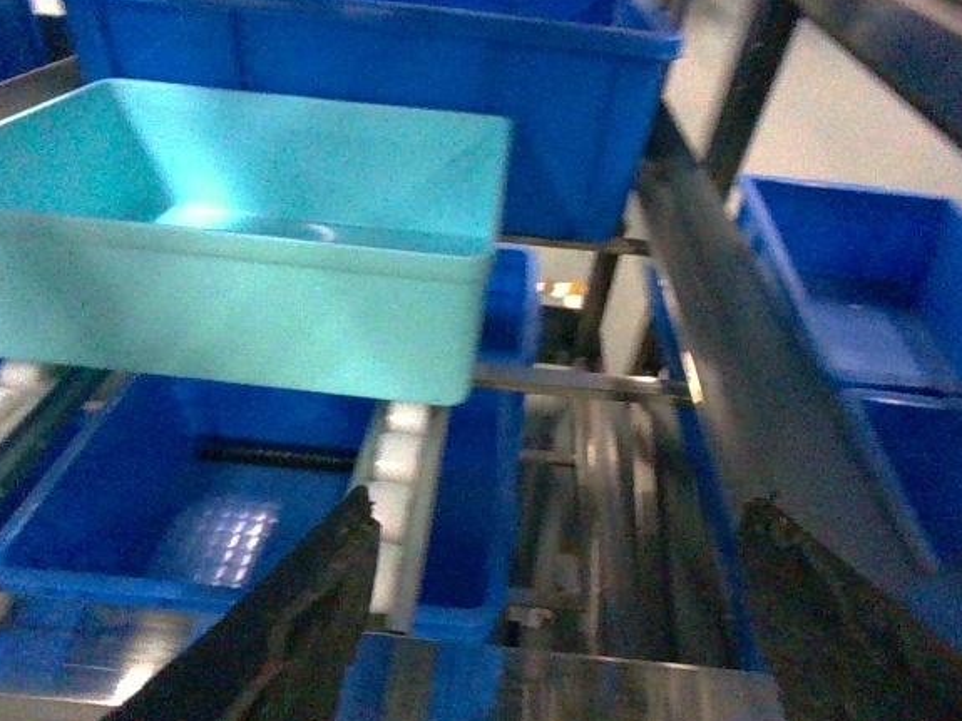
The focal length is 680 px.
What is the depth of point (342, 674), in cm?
8.9
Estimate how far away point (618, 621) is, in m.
0.771
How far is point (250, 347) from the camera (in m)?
0.369
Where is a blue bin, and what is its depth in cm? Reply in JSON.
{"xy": [491, 62], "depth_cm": 51.0}
